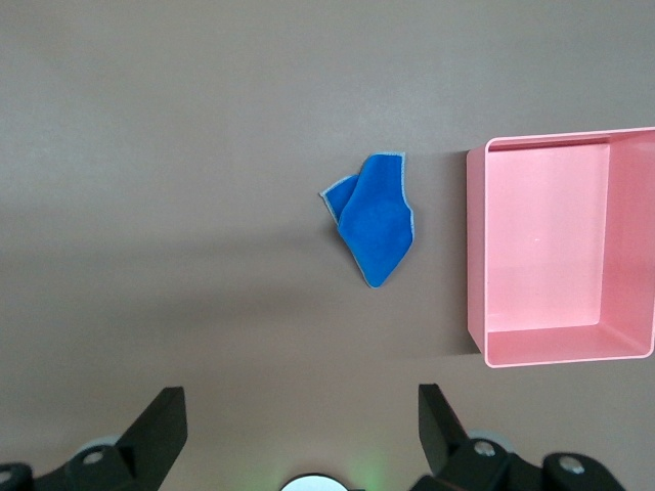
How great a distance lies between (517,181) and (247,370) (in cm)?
53.9

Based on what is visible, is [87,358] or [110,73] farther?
[87,358]

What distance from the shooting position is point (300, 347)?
2.192ft

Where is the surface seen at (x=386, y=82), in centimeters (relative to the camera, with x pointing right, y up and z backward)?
(8.4, 24.6, -58.8)

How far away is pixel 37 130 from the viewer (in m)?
0.603

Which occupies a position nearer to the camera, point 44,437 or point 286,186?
point 286,186

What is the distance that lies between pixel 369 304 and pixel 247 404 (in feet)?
0.917

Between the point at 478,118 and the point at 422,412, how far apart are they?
0.557 metres

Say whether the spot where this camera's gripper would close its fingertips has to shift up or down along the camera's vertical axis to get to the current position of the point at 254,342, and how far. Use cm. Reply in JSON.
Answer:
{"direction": "down", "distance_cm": 10.0}

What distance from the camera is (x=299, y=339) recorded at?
66.5 cm

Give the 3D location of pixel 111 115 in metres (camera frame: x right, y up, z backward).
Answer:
(-0.333, 0.201, -0.598)

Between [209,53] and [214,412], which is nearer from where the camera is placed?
[209,53]

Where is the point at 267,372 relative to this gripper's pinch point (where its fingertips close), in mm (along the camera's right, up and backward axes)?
(-96, -156, -513)

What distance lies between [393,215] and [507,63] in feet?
0.916

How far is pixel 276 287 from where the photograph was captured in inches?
25.56

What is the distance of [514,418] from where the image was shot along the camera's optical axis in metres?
0.691

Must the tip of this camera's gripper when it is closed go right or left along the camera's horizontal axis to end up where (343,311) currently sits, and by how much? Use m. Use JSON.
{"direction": "right", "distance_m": 0.033}

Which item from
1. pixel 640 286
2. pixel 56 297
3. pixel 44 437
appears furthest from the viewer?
pixel 44 437

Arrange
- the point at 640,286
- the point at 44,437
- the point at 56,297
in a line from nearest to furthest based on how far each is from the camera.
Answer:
the point at 640,286
the point at 56,297
the point at 44,437

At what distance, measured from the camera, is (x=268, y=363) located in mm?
674

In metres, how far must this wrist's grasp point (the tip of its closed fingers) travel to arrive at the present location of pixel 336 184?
0.478

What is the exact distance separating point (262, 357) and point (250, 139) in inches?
14.12

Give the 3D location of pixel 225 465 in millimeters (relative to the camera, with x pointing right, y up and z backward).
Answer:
(-189, -397, -712)

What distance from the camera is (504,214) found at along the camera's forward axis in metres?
0.623

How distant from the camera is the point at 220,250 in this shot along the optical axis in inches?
25.08

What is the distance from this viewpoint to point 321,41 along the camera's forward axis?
0.577 meters

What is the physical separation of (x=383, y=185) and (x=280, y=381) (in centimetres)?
37.2
